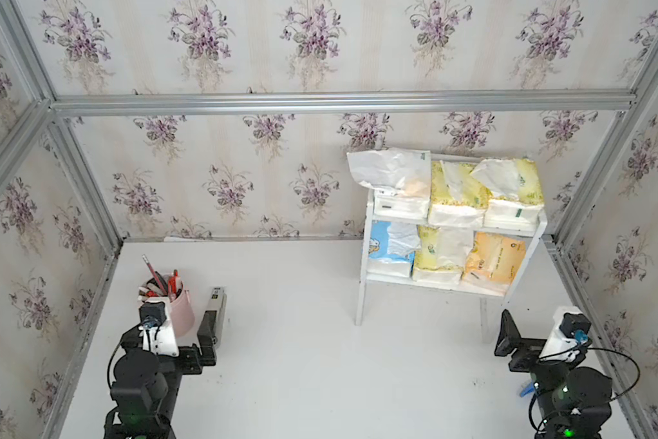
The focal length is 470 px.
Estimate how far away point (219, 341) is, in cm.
102.7
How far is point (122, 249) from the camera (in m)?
1.220
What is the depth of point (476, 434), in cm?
89.9
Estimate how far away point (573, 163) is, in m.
1.095
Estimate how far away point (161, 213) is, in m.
1.199
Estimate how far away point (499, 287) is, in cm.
90.5
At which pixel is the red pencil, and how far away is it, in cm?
(157, 274), 99.2 cm
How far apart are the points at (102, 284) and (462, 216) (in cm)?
90.5
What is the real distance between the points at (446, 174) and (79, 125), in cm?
77.5
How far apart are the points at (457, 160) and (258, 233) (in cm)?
58.7
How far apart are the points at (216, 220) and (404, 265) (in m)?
0.544
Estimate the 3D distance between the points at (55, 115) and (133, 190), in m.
0.238
